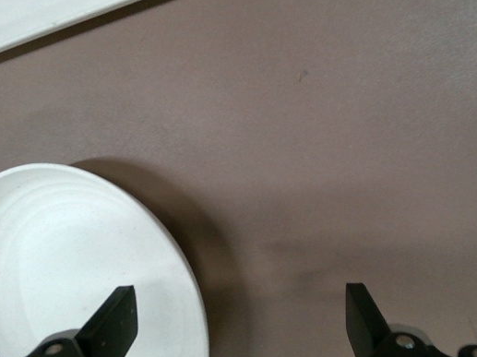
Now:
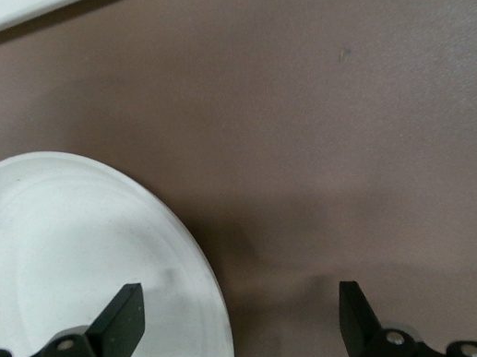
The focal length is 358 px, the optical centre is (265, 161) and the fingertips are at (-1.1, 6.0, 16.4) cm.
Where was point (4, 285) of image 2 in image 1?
[7, 280]
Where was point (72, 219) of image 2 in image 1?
[67, 220]
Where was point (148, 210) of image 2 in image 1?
[134, 214]
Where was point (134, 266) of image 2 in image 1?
[123, 261]
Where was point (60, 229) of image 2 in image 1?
[57, 229]
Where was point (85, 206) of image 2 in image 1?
[78, 209]
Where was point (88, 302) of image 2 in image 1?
[83, 294]
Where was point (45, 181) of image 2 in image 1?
[42, 187]
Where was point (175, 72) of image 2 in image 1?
[154, 91]
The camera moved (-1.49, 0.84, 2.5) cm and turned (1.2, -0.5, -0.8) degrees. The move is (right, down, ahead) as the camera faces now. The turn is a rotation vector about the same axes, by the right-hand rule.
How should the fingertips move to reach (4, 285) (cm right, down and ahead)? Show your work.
Match in image 1: (7, 280)
Lens distortion: small
With the camera's turn undone = (7, 280) rotated by (-1.2, 0.5, 0.8) degrees = (8, 284)
Disparity in x = 8 - 4 = 4 px, too small to triangulate
Estimated depth ≈ 21.6 cm
Right of the camera ≈ -16.0 cm
Down from the camera ≈ 7.6 cm
From the fingertips = (right, down, depth) - fingertips = (-16.0, 7.6, 21.6) - (-1.1, 6.0, 16.4) = (-14.9, 1.6, 5.2) cm
Is that point where the fingertips would close? no
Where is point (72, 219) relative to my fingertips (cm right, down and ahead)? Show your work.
Match in image 1: (67, 220)
Lens distortion: small
With the camera's turn undone = (67, 220) rotated by (-1.2, 0.5, 0.8) degrees = (70, 225)
Disparity in y = 225 - 219 = 6 px, too small to triangulate
Estimated depth ≈ 19.9 cm
Right of the camera = (x - centre x) × depth / focal length = (72 - 265) × 19.9 / 358 = -10.7 cm
Down from the camera = (y - centre y) × depth / focal length = (219 - 161) × 19.9 / 358 = 3.2 cm
From the fingertips = (right, down, depth) - fingertips = (-10.7, 3.2, 19.9) - (-1.1, 6.0, 16.4) = (-9.6, -2.8, 3.5) cm
Is that point where the fingertips would close? no
